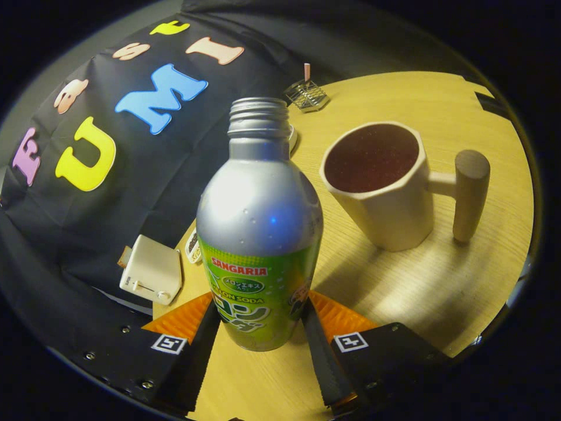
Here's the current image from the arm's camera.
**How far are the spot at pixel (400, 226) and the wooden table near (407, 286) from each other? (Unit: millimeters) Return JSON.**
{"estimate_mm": 84}

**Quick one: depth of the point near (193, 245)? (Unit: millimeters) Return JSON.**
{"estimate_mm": 474}

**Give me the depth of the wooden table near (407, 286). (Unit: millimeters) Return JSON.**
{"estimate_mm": 154}

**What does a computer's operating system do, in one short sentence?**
It manages the computer's hardware and lets other programs run.

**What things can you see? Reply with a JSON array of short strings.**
["silver and green bottle", "beige mug", "light wooden table", "black cloth", "colorful letters", "small cream-colored boxy object", "gripper fingers"]

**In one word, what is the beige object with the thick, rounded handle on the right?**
Mug

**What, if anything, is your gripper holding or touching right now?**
A silver and green metal bottle

